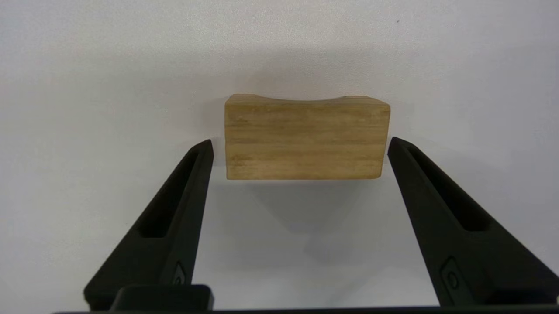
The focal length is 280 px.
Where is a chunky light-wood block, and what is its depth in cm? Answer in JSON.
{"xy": [295, 140], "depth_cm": 10.1}
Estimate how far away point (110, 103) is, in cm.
12.0
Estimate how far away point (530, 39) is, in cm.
11.8
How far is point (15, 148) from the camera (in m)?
0.125
